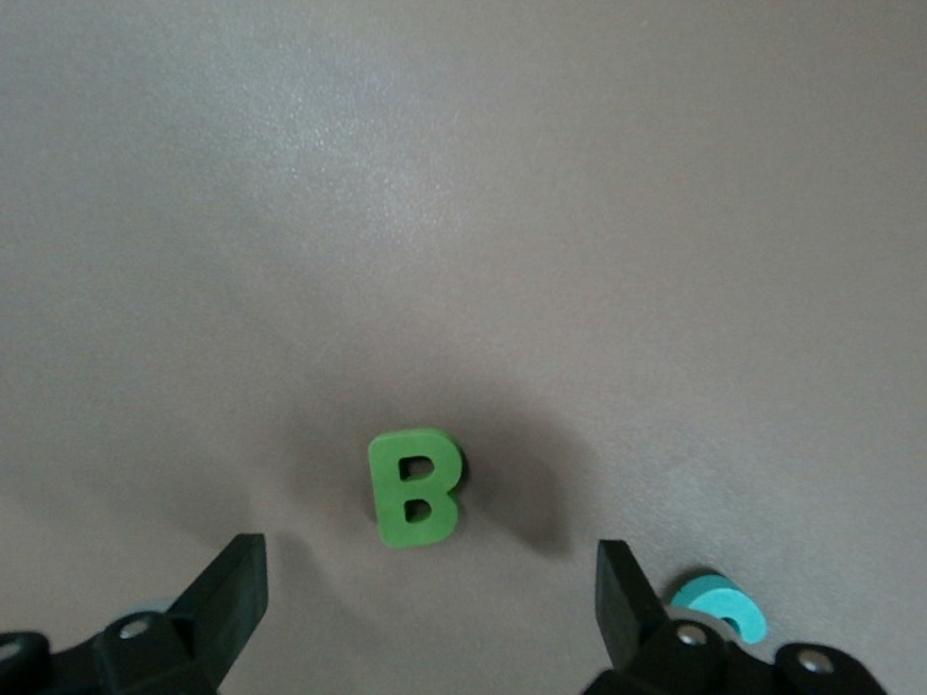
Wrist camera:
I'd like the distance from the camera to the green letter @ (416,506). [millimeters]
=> 159
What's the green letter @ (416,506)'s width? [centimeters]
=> 2.3
